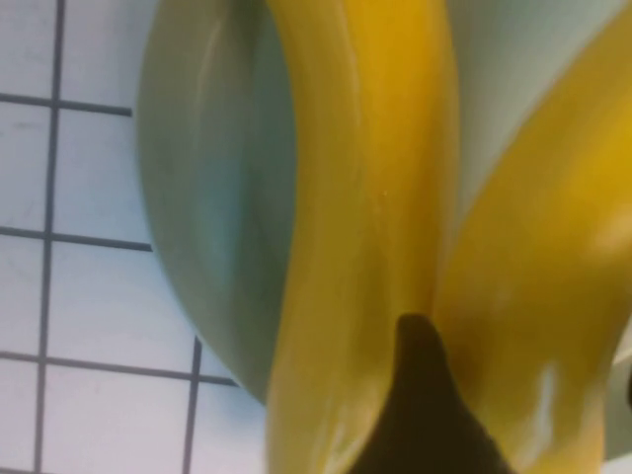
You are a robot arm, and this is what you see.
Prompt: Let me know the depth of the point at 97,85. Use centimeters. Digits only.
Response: 17.2

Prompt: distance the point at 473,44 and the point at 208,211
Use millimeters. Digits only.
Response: 89

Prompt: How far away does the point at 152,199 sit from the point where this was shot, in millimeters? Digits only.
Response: 164

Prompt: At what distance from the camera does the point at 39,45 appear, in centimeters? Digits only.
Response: 17.1

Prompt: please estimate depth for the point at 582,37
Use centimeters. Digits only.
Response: 16.9

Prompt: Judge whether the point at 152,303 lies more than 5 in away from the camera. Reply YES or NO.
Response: YES.

